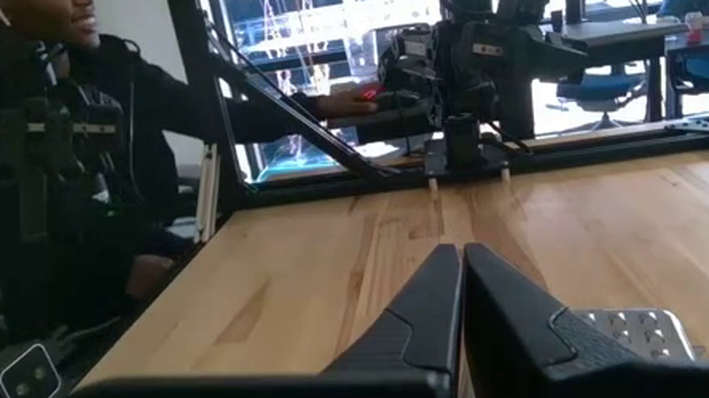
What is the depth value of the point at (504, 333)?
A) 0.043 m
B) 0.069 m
B

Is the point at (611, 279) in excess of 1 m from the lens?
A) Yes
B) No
B

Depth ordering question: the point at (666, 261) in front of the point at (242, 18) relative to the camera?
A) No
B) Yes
B

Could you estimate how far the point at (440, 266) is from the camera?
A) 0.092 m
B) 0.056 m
A

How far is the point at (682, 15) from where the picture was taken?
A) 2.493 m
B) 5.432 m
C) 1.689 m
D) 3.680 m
A

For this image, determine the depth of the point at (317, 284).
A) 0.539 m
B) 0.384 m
A

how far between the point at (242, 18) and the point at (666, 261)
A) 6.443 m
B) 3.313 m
B

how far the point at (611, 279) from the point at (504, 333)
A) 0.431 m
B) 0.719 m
A

